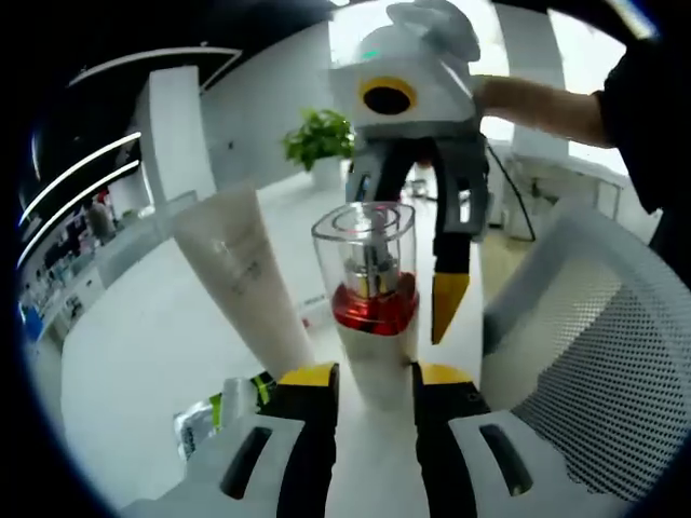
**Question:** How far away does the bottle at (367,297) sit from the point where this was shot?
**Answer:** 0.084 metres

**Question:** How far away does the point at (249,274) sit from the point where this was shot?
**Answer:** 0.104 metres

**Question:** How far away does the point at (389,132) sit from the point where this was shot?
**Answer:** 0.120 metres

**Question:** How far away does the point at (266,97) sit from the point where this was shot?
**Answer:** 1.923 metres

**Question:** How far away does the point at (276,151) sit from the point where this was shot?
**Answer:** 2.289 metres

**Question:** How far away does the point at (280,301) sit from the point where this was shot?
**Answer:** 0.124 metres

